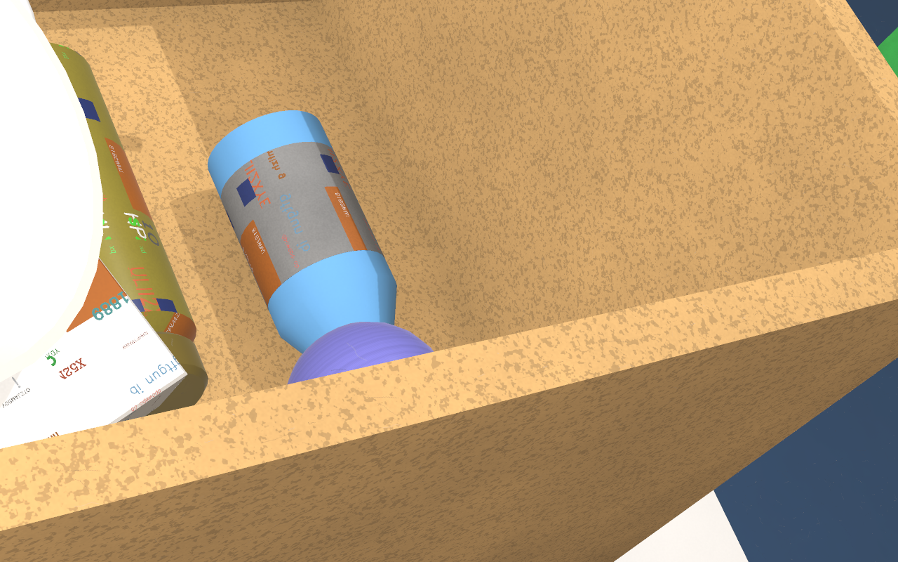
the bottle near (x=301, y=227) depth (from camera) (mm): 499
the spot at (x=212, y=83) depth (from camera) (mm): 577
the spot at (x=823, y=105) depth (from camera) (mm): 406
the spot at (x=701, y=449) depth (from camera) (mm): 409
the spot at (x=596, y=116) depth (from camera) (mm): 487
